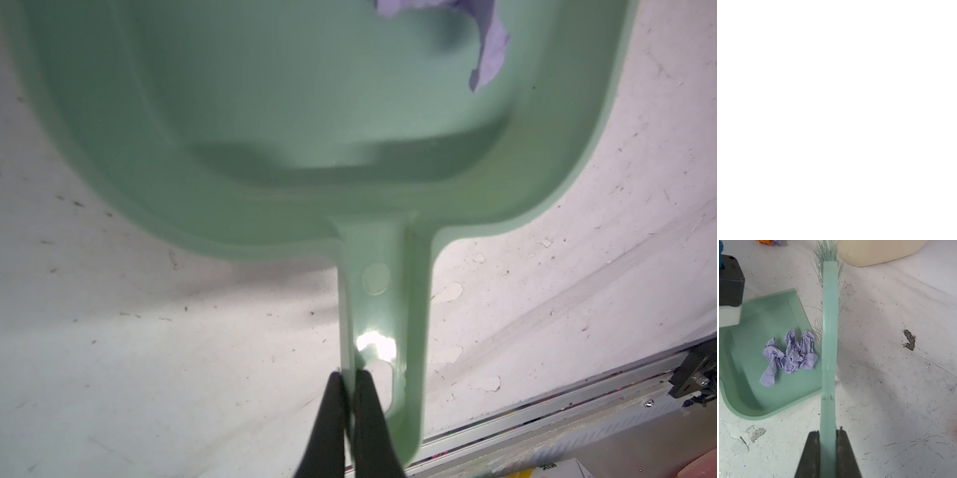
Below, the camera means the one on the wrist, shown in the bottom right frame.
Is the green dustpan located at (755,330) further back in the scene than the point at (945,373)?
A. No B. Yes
A.
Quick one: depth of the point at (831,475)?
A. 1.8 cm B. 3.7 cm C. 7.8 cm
C.
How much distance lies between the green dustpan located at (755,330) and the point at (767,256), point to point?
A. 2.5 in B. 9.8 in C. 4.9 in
C.
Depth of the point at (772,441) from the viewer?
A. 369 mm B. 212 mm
B.
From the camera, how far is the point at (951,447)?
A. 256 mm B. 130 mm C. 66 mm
A.
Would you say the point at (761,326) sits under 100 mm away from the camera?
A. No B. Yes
A.
